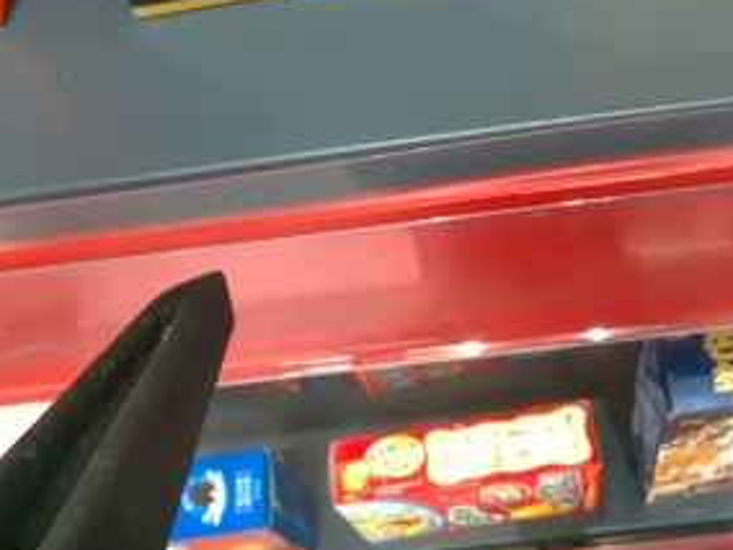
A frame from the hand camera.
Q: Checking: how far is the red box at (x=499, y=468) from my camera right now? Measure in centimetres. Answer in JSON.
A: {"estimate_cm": 44.8}
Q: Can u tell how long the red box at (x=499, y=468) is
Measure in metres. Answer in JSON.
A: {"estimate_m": 0.145}
